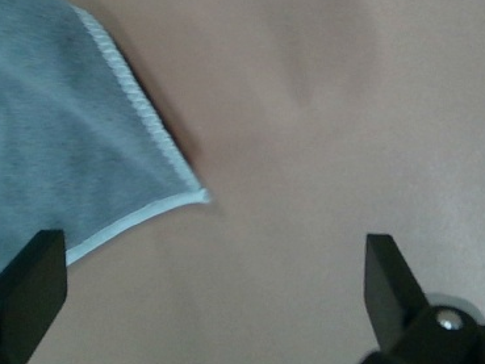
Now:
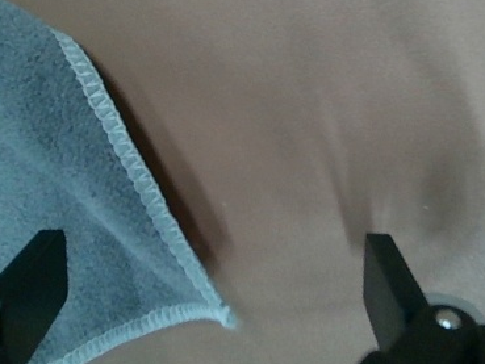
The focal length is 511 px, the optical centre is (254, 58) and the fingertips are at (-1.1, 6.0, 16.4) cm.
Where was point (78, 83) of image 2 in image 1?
[95, 43]
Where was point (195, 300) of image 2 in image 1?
[181, 190]
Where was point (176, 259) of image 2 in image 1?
[168, 160]
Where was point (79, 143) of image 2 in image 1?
[97, 84]
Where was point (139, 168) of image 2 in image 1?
[141, 100]
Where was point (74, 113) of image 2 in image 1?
[93, 63]
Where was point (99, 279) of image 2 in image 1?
[107, 186]
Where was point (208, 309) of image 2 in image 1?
[190, 195]
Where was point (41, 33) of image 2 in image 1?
[65, 8]
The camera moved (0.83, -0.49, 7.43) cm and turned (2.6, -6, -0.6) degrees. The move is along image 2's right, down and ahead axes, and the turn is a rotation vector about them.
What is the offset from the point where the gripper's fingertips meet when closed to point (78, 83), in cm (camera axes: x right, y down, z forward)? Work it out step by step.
In image 1: (95, 43)
Lens distortion: small
With the camera's turn undone = (95, 43) rotated by (-2.6, 6, 0.6) degrees = (152, 65)
Parallax in x = 152 - 78 = 74 px
Pixels from centre = 152 - 254 = -102 px
Depth = (focal length × move right - pixels from centre × move ahead) / parallax = (511 × 0.83 - (-102) × 7.43) / 74 = (424.13 - (-757.86)) / 74 = 1181.99 / 74 = 16.0 cm
Right of the camera = (x - centre x) × depth / focal length = (78 - 254) × 16.0 / 511 = -5.5 cm
Down from the camera = (y - centre y) × depth / focal length = (83 - 58) × 16.0 / 511 = 0.8 cm
Offset = (right, down, depth) - fingertips = (-5.5, 0.8, 16.0) - (-1.1, 6.0, 16.4) = (-4.4, -5.2, -0.4) cm
Between the fingers? no
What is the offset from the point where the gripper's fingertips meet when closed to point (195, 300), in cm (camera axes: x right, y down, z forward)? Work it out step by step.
In image 1: (181, 190)
Lens distortion: small
With the camera's turn undone = (181, 190) rotated by (-2.6, 6, 0.6) degrees = (233, 213)
Parallax in y = 213 - 300 = -87 px
Pixels from centre = 213 - 58 = 155 px
Depth = (focal length × move down - pixels from centre × move ahead) / parallax = (511 × (-0.49) - 155 × 7.43) / (-87) = (-250.39 - 1151.65) / (-87) = -1402.04 / (-87) = 16.1 cm
Right of the camera = (x - centre x) × depth / focal length = (195 - 254) × 16.1 / 511 = -1.9 cm
Down from the camera = (y - centre y) × depth / focal length = (300 - 58) × 16.1 / 511 = 7.6 cm
Offset = (right, down, depth) - fingertips = (-1.9, 7.6, 16.1) - (-1.1, 6.0, 16.4) = (-0.8, 1.6, -0.3) cm
Between the fingers? maybe
